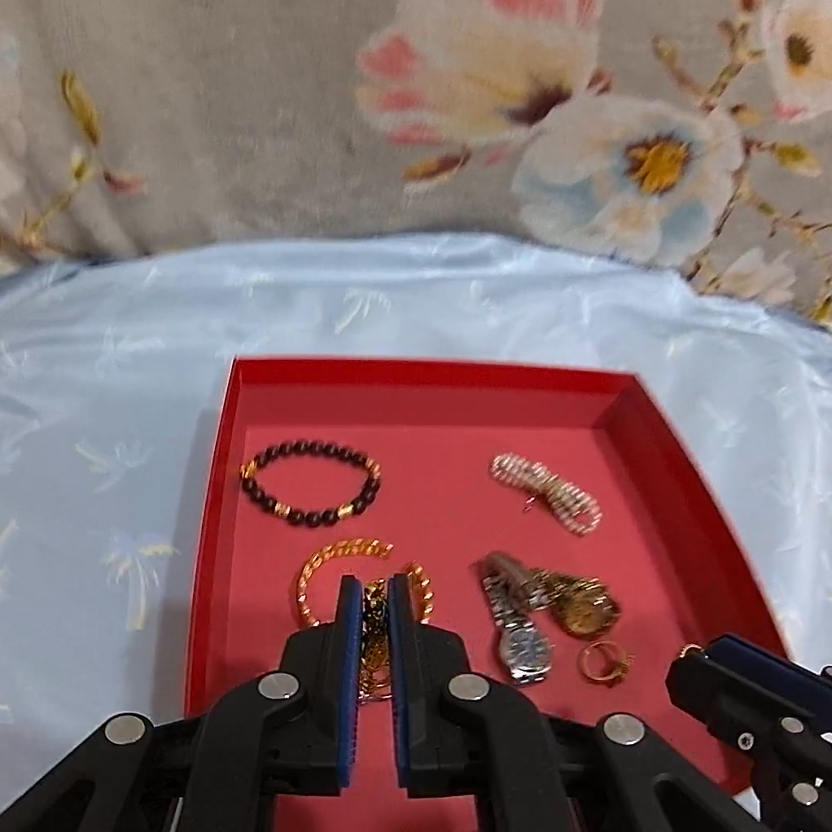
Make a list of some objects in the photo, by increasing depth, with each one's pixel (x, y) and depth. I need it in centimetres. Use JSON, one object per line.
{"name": "gold ring", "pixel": [619, 662], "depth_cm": 19.9}
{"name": "gold bangle", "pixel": [421, 584], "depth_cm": 22.0}
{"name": "black bead bracelet", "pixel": [250, 485], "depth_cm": 24.7}

